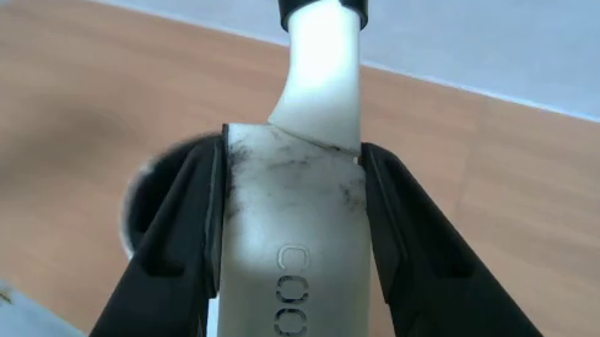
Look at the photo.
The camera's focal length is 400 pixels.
Which is farther away in this picture, the knife @ x=295, y=251 or the holder @ x=145, y=196?
Answer: The holder
In this picture, how far from the camera is the spot at pixel x=279, y=38? A rough figure will do. Write numbers in words.
Answer: Seven hundred ninety-seven millimetres
Camera-wise, the spot at pixel x=14, y=112 or the spot at pixel x=182, y=221, which is closer?
Answer: The spot at pixel x=182, y=221
If I drew a straight line from the spot at pixel x=149, y=308 to the knife @ x=295, y=251, how long would it be? A rough figure will do. Write numbers in words.
Answer: Forty-eight millimetres
At what distance from the camera does the spot at pixel x=258, y=313 appear? A rough figure will do. Write numbers in words.
Answer: One hundred seven millimetres
Please tell me the depth of the spot at pixel x=92, y=38 as seen from the camera. A rough figure will do. Write numbers in words.
Answer: Eight hundred forty-three millimetres
